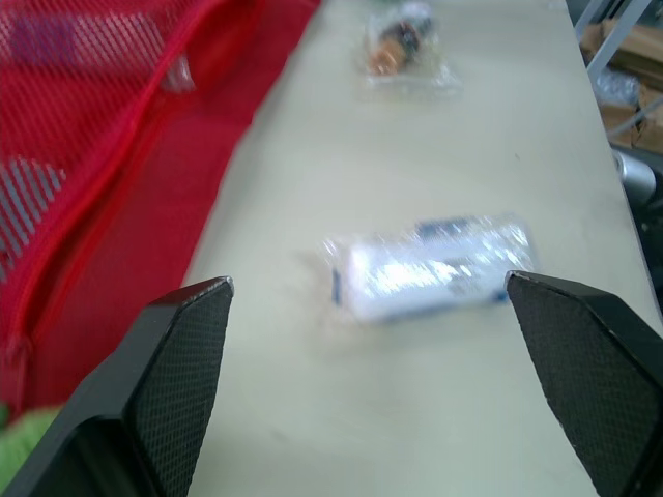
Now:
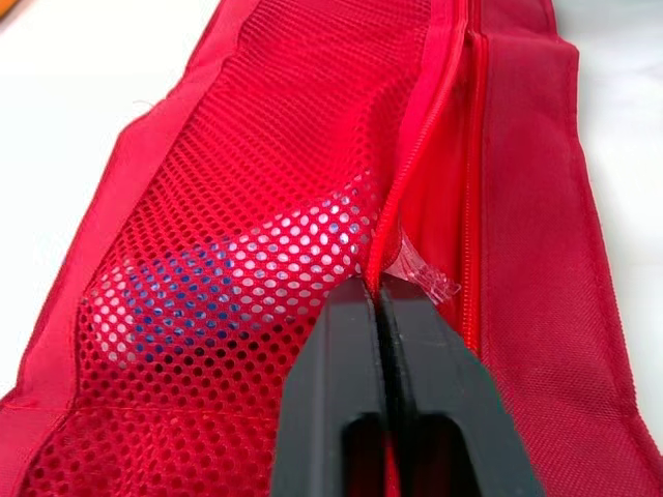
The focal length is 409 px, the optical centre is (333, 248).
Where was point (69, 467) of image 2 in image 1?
out of view
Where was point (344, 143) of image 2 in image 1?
out of view
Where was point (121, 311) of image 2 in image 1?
out of view
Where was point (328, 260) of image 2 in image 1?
out of view
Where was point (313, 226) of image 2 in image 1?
out of view
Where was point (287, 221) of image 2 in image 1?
out of view
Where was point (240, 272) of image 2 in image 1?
out of view
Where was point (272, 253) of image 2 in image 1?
out of view
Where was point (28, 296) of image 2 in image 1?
out of view
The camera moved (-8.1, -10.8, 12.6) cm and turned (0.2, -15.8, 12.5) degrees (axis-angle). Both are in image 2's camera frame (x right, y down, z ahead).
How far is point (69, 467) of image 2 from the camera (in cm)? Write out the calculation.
Same point in image 1: out of view, so can't triangulate
Depth by eye ≈ 10.1 cm
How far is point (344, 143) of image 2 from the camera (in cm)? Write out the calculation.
Same point in image 1: out of view, so can't triangulate
Depth by eye ≈ 13.2 cm
